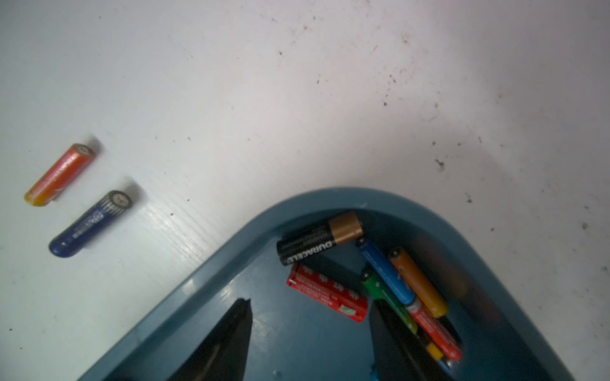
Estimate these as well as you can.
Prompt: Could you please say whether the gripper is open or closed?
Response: It is open

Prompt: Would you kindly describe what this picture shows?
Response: Several colourful batteries lie in a blue-grey container, with two more on the pale surface beside it and dark gripper fingers at the bottom edge.

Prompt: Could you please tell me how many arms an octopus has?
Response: Eight arms

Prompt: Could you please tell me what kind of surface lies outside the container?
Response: A scuffed white surface

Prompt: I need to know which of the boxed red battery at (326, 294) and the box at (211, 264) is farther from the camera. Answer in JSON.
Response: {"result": "boxed red battery"}

